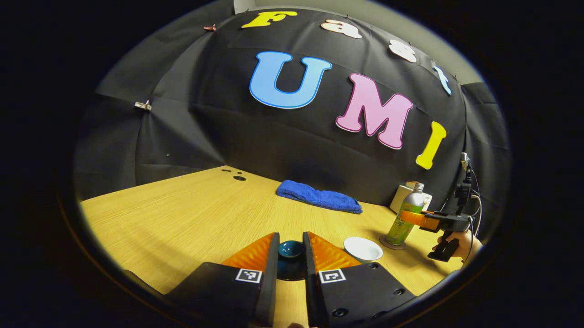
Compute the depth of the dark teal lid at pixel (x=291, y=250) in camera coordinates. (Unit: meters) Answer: 0.110 meters.
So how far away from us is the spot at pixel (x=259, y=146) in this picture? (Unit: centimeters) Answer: 67.0 centimeters.
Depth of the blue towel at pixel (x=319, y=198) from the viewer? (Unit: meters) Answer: 0.571 meters.
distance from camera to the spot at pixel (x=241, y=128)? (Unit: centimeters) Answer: 62.7 centimeters.
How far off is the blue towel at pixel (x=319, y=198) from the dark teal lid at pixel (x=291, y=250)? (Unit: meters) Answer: 0.474 meters.
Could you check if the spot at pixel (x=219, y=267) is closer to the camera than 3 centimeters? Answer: No.
